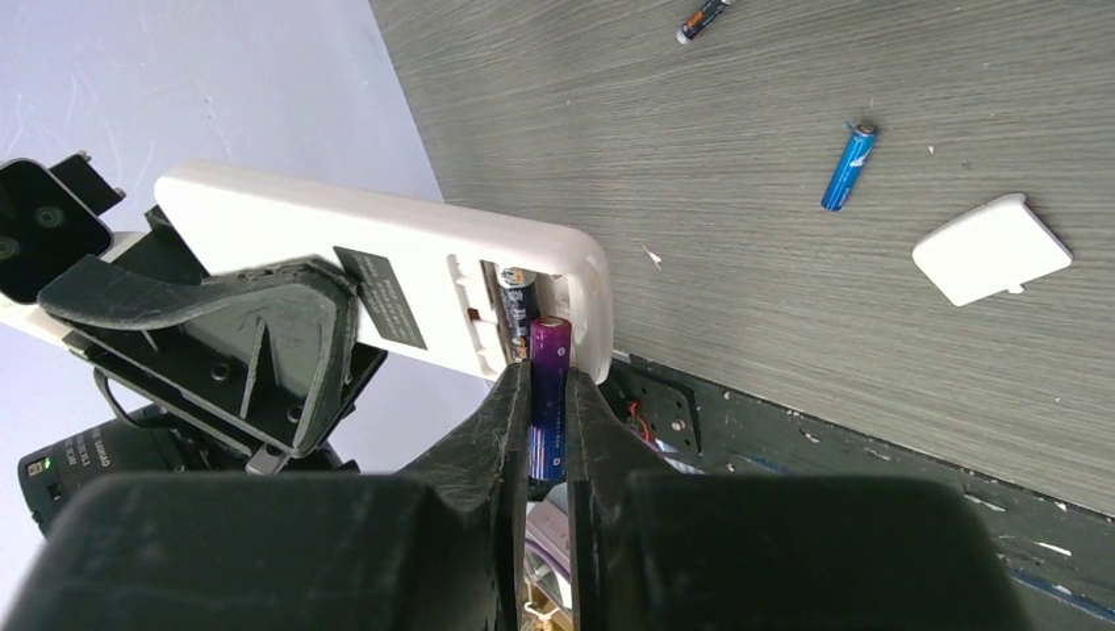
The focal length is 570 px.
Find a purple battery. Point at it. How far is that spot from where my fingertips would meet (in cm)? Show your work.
Where the fingertips would meet: pixel (548, 381), depth ≈ 14.9 cm
Purple battery: pixel (551, 329), depth ≈ 13.2 cm
Ahead = object depth − fingertip depth = 13.2 − 14.9 = -1.7 cm
Right of the fingertips ≈ 0.1 cm
Down from the fingertips ≈ -1.4 cm
Total distance = √(ahead² + right² + down²) = √((-1.7)² + 0.1² + (-1.4)²) = 2.2 cm
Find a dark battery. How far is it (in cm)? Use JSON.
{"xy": [517, 279], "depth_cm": 13.1}
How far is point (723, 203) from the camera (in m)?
0.341
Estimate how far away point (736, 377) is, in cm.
40.8
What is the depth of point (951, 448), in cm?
30.1
